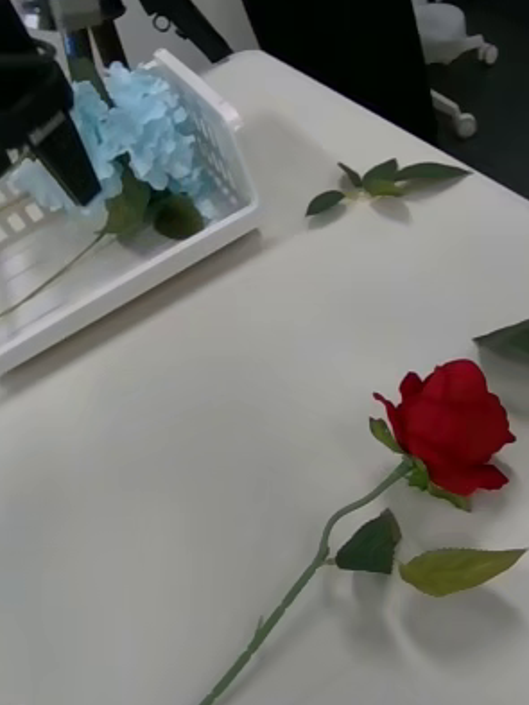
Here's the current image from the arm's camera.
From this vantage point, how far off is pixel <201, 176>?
78.8 cm

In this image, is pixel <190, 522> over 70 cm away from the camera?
no

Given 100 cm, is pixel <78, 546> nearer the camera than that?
yes

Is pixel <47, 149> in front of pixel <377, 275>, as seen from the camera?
yes

